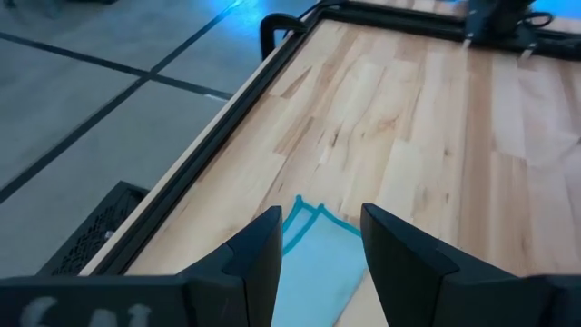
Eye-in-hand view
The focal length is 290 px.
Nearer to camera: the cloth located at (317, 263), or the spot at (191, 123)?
The cloth located at (317, 263)
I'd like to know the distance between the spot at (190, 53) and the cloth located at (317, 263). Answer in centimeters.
225.6 centimeters
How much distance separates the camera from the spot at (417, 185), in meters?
0.384 meters
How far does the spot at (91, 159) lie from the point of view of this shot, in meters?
1.546 meters
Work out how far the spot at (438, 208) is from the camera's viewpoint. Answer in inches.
14.3 inches
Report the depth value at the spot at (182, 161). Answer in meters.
0.403 meters
